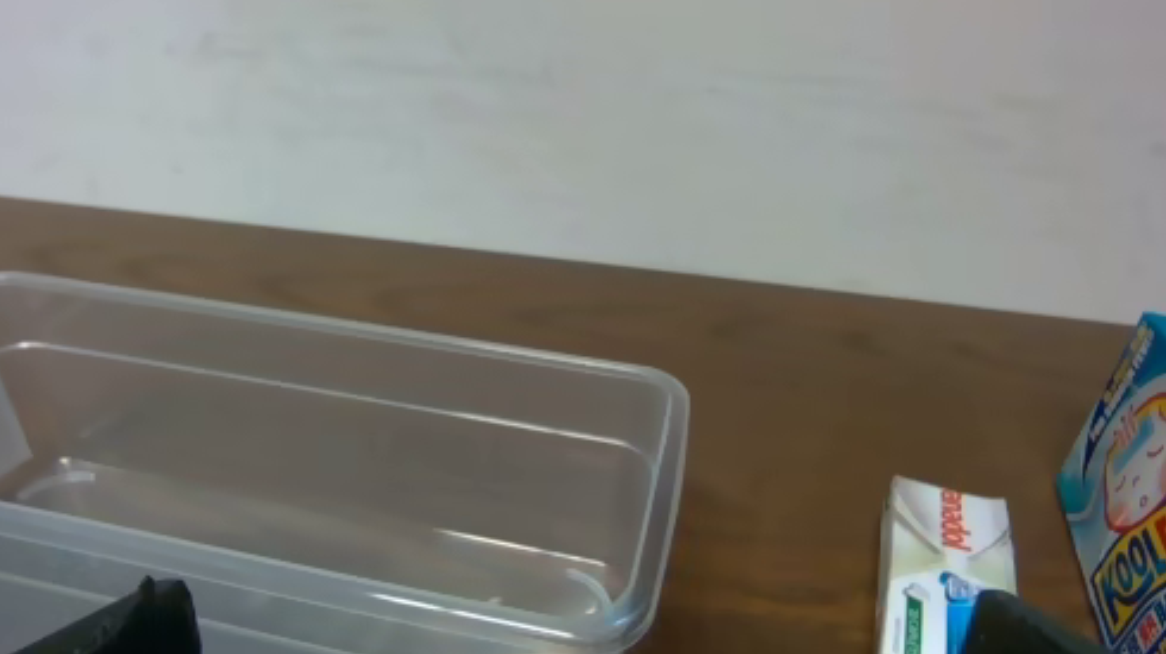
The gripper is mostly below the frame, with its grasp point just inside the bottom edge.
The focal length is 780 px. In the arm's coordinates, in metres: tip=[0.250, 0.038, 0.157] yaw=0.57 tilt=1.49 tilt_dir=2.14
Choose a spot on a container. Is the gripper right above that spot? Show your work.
Container: pixel (398, 488)
Going straight down, the gripper lands: below the image
Error right in the image ≈ -0.083 m
Error up in the image ≈ 0.210 m
Image right, in the arm's axes = (cos(yaw), sin(yaw)) = (cos(0.57), sin(0.57)) = (0.842, 0.540)
Image up, in the arm's axes = (-sin(yaw), cos(yaw)) = (-0.540, 0.842)
Move = error right × image right + error up × image up = -0.083 × (0.842, 0.540) + 0.210 × (-0.540, 0.842) = (-0.183, 0.132) m
Goal = tip + move = (0.250, 0.038) + (-0.183, 0.132) = (0.067, 0.170) m
Distance to move = √((-0.183)² + 0.132²) = 0.226 m
Lined up (within 0.02 m)? 0.226 ≥ 0.02, so no
